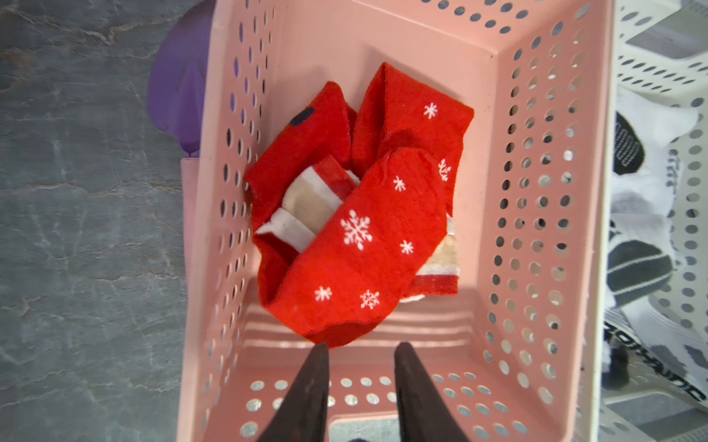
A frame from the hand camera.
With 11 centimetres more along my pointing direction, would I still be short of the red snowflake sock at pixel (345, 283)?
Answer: Nope.
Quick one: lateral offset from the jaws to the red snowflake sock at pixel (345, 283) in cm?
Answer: Left 0.7 centimetres.
